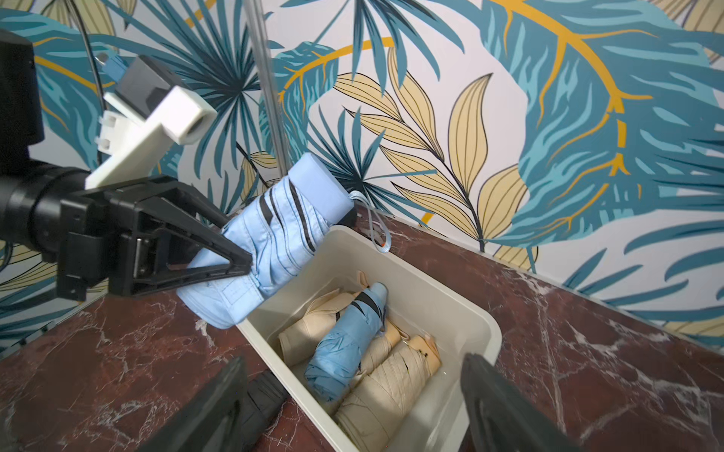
what's the forward distance to the blue umbrella at pixel 344,353 from the fingertips along the approach axis
A rough figure will do.

17 cm.

Can you confirm the jaws are lined up with the light-blue folded umbrella at pixel 274,230 to within 4 cm? (Y/N)

N.

Please estimate how far the off-white storage box at pixel 426,305 lies ahead of the gripper tips along its pointing axis. A rough figure will do.

23 cm.

Say whether the blue umbrella at pixel 344,353 is left of the gripper. (Y/N)

Y.

How far in front of the tool tip does the light-blue folded umbrella at pixel 274,230 sit along the tool axis, ignoring sideways offset? A rough figure will do.

11 cm.

Relative to the gripper, how far over to the left or right is the off-white storage box at pixel 426,305? A rough figure will do.

10 cm right.

